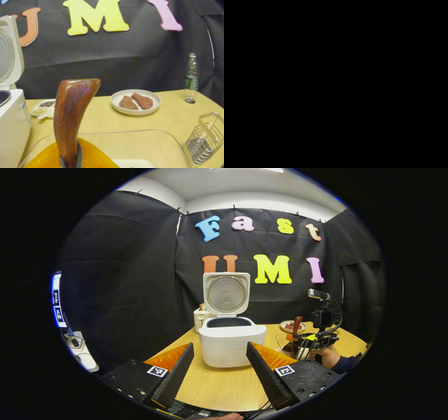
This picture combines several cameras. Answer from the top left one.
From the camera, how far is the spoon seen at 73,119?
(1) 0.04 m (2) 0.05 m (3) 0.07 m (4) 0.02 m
3
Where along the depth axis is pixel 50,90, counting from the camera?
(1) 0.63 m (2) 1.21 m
1
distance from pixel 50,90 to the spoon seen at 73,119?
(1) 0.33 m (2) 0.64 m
2
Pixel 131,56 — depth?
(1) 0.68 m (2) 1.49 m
1
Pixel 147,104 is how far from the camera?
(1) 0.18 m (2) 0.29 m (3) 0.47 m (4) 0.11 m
3
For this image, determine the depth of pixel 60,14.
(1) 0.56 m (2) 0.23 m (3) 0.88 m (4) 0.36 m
1
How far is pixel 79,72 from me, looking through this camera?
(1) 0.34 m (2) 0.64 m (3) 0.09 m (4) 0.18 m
2
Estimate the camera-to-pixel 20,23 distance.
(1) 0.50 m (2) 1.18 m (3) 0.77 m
1
